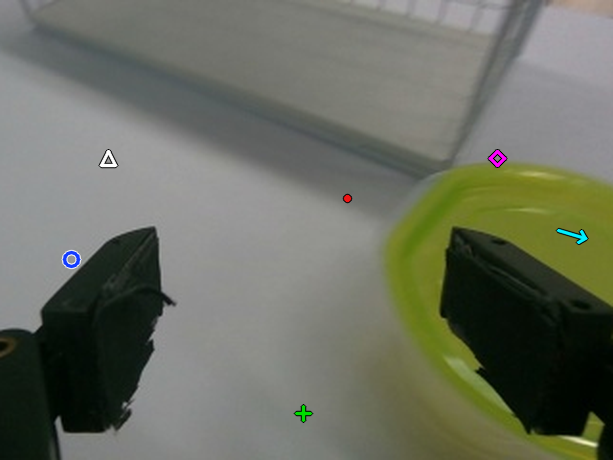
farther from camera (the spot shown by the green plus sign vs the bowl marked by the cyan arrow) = bowl marked by the cyan arrow
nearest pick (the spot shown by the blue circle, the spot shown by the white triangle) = spot shown by the blue circle
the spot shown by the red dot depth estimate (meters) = 0.243
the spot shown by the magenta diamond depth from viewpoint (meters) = 0.264
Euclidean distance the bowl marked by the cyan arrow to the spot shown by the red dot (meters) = 0.118
